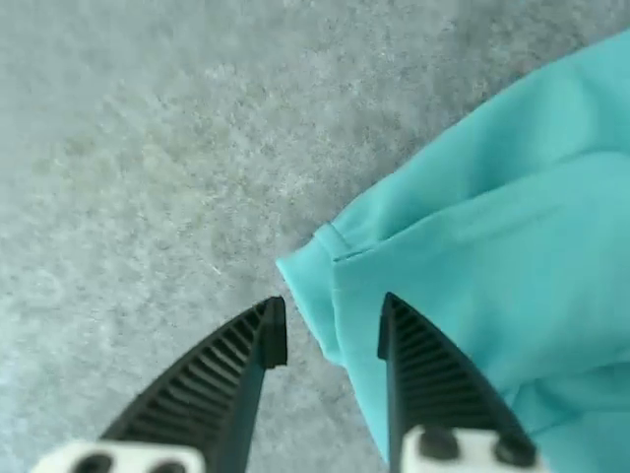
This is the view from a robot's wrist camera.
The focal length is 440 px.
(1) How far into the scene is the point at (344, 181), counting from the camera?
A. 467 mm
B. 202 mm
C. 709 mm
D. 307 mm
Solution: B.
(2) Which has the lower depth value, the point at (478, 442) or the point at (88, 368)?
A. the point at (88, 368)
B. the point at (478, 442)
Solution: B.
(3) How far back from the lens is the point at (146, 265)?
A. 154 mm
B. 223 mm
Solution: B.
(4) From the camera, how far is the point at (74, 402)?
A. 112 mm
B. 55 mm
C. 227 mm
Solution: C.
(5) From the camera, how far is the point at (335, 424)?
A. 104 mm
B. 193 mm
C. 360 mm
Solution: B.
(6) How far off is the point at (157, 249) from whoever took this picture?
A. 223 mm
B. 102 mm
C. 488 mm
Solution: A.
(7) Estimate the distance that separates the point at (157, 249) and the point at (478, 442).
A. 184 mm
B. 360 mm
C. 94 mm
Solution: A.
